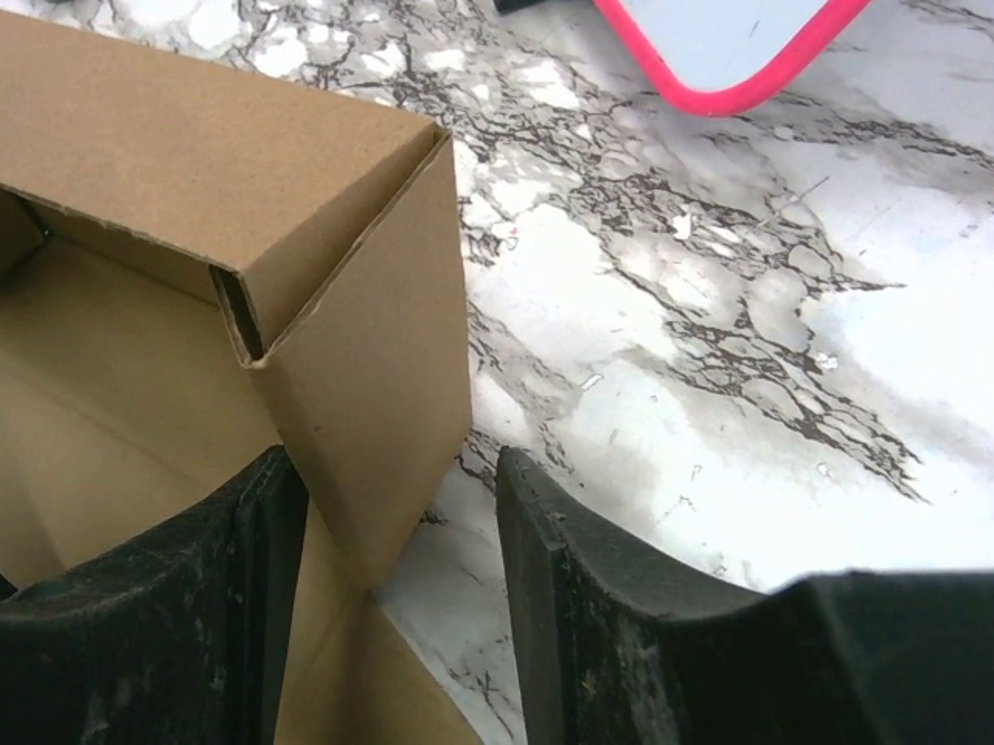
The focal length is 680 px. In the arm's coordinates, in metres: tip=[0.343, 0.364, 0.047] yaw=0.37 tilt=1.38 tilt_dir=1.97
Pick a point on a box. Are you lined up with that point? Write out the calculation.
Box: pixel (170, 224)
Where the gripper would land if it went straight down: (399, 462)
Gap right in the image: about -0.016 m
Gap up in the image: about 0.005 m
Image right, in the arm's axes = (cos(yaw), sin(yaw)) = (cos(0.37), sin(0.37)) = (0.932, 0.362)
Image up, in the arm's axes = (-sin(yaw), cos(yaw)) = (-0.362, 0.932)
Move = gap right * image right + gap up * image up = -0.016 * (0.932, 0.362) + 0.005 * (-0.362, 0.932) = (-0.017, -0.001) m
Target = tip + move = (0.343, 0.364) + (-0.017, -0.001) = (0.326, 0.363) m
Length of the move = sqrt((-0.017)^2 + (-0.001)^2) = 0.017 m
Lined up (within 0.02 m)? 0.017 < 0.02, so yes
